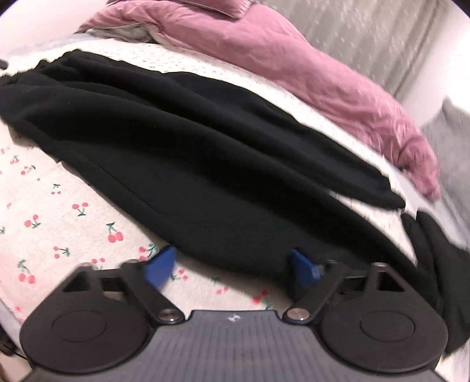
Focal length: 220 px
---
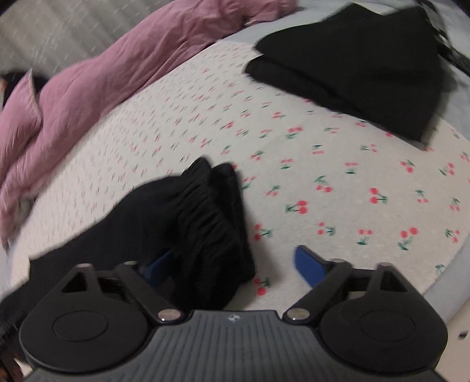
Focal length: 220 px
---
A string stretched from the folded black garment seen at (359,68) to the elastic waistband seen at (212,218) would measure 7.8in.
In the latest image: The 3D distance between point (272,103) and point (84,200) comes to 14.6in.
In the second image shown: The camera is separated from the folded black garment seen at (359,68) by 6.2in.
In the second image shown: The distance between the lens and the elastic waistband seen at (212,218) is 5.4in.
